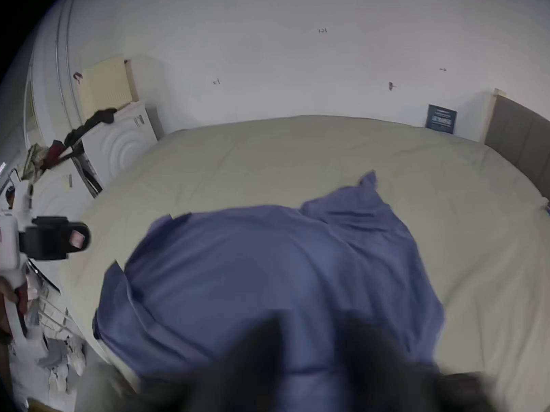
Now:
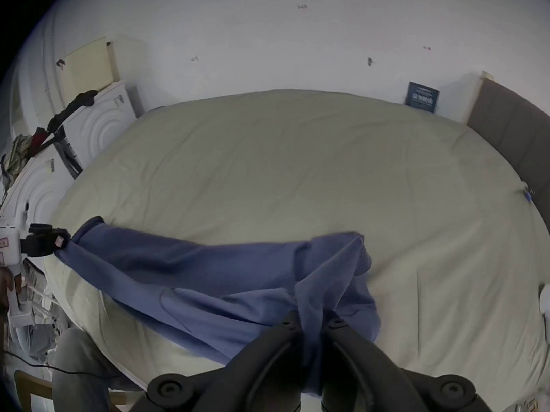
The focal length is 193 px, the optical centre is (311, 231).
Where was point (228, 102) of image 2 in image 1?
[255, 128]
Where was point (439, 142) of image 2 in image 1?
[468, 166]
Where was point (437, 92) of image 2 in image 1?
[455, 113]
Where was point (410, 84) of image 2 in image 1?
[430, 107]
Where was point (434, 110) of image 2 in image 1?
[453, 131]
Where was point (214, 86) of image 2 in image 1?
[236, 111]
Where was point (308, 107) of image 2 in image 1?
[340, 134]
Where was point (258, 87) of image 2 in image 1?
[282, 113]
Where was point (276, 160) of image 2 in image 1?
[327, 191]
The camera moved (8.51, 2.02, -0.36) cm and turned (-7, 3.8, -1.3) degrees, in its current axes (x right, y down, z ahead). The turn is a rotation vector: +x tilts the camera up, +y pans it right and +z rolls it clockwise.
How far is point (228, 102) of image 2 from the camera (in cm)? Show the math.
Same point in image 1: (255, 128)
Lens distortion: too large to triangulate
Estimated depth: about 69.3 cm
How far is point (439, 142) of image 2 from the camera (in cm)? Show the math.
Same point in image 1: (468, 166)
Lens distortion: too large to triangulate
Estimated depth: about 48.2 cm
